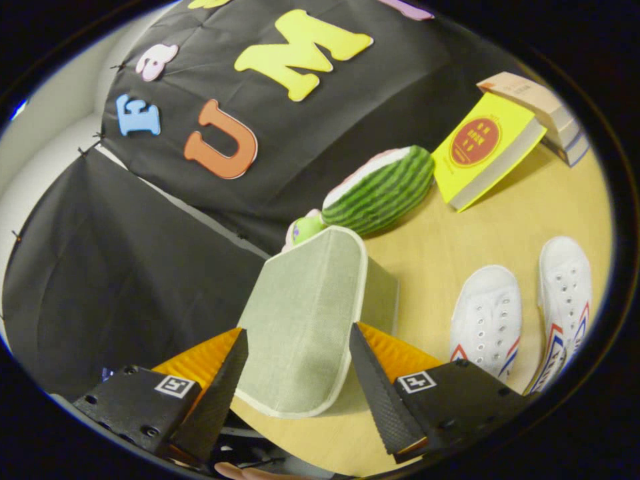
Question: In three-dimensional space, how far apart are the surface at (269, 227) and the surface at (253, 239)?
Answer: 0.166 metres.

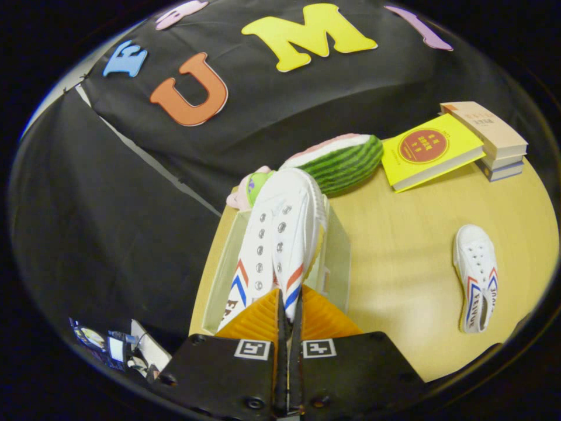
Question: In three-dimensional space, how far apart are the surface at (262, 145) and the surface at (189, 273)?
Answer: 0.840 metres.

